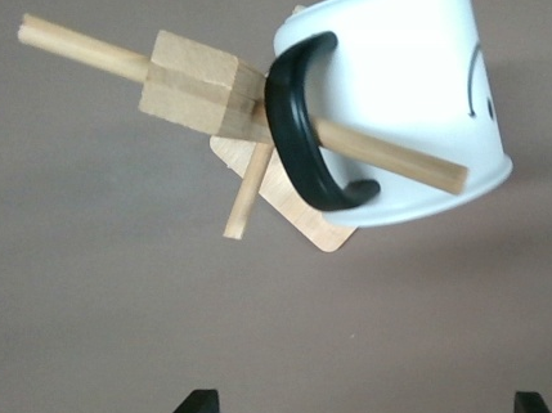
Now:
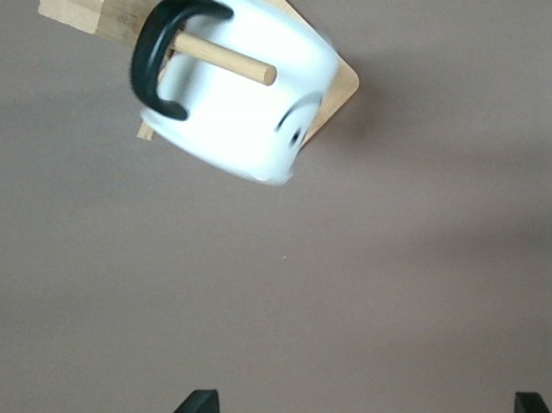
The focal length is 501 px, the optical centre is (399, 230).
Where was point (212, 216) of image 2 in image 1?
[271, 291]
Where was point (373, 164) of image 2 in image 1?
[453, 225]
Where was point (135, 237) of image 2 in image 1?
[184, 317]
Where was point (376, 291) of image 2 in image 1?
[458, 369]
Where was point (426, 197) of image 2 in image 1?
[514, 261]
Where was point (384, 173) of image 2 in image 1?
[465, 235]
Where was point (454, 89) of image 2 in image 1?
[543, 139]
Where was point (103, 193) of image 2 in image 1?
[147, 269]
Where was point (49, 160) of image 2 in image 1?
[87, 234]
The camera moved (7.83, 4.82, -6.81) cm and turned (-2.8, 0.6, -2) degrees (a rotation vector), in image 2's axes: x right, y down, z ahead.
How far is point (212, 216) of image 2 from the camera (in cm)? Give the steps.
In image 1: (271, 291)
Lens distortion: small
Corrected for the turn = (271, 291) rotated by (2.8, -0.6, 2) degrees = (264, 262)
Disparity in x = 264 - 212 = 52 px
Pixels from centre = 264 - 399 = -135 px
Depth = (focal length × move right - pixels from centre × move ahead) / disparity = (501 × 7.83 - (-135) × (-6.81)) / 52 = (3922.83 - 919.35) / 52 = 3003.48 / 52 = 57.8 cm
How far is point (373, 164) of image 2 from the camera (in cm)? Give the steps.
In image 1: (453, 225)
Lens distortion: small
Corrected for the turn = (453, 225) rotated by (2.8, -0.6, 2) degrees = (448, 202)
Disparity in x = 448 - 373 = 75 px
Pixels from centre = 448 - 399 = 49 px
Depth = (focal length × move right - pixels from centre × move ahead) / disparity = (501 × 7.83 - 49 × (-6.81)) / 75 = (3922.83 - (-333.69)) / 75 = 4256.52 / 75 = 56.8 cm
